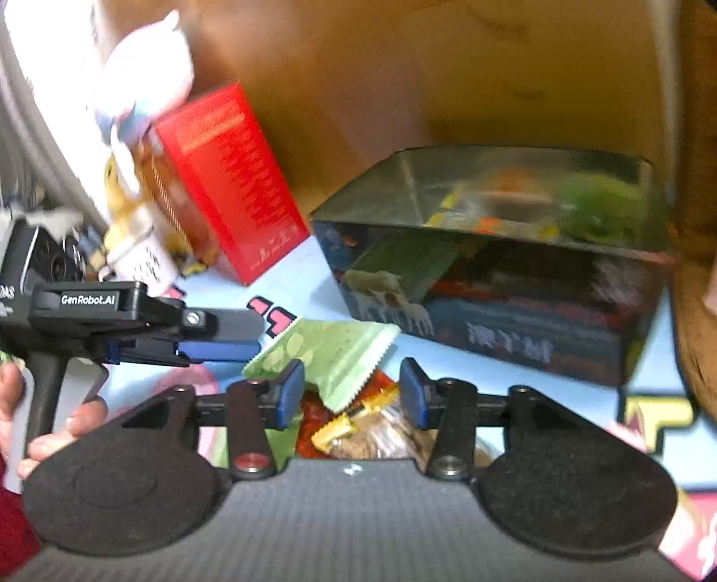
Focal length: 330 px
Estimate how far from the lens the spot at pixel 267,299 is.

0.282 m.

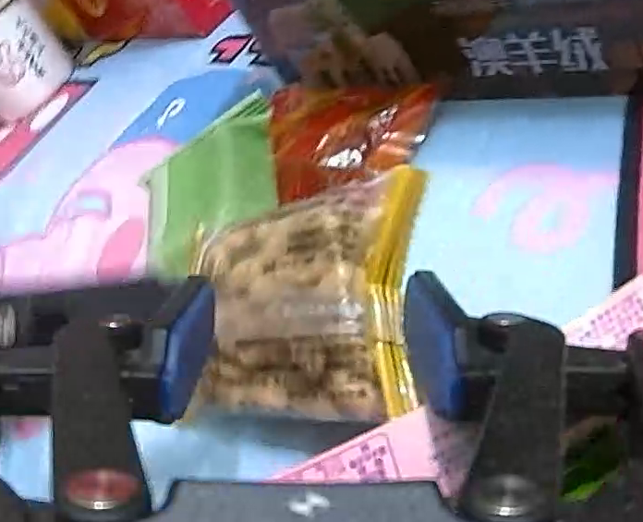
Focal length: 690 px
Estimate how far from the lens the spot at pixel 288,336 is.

0.158 m.

